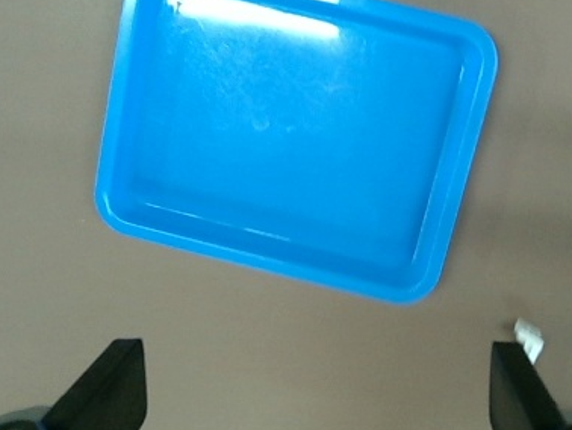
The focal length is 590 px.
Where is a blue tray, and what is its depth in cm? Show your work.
Position in the image: (294, 123)
Endpoints: (110, 86), (468, 170)
Size in the image = √((468 − 110)² + (170 − 86)²) = 368 px
Actual size ≈ 33.4 cm
Distance from the camera = focal length × actual size ÷ size in the image = 590 × 33.4 ÷ 368 = 53.5 cm
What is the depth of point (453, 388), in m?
0.587
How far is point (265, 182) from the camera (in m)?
0.564
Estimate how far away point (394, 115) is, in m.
0.545
